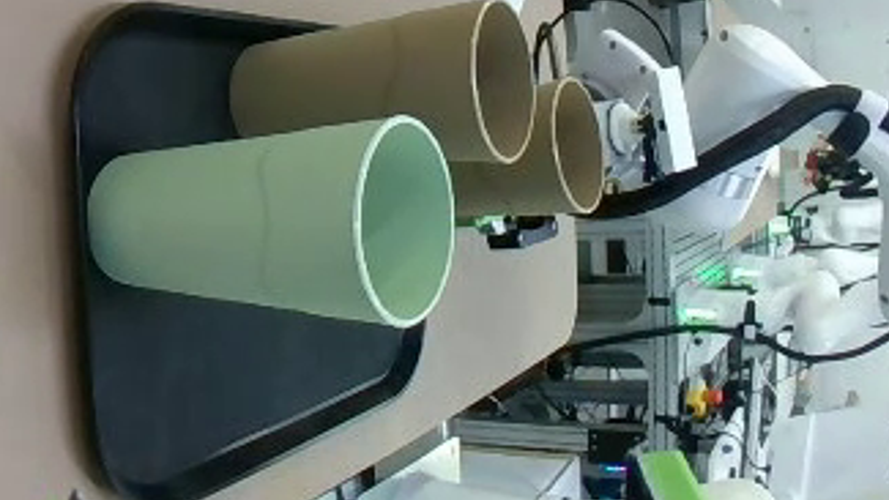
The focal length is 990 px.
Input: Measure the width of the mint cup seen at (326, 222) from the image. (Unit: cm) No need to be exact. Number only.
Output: 7
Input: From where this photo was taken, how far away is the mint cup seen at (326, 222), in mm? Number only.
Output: 377
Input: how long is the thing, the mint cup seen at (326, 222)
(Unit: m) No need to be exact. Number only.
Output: 0.17
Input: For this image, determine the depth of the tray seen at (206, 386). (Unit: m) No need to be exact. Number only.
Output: 0.53
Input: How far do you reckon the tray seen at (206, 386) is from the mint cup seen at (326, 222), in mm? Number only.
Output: 202
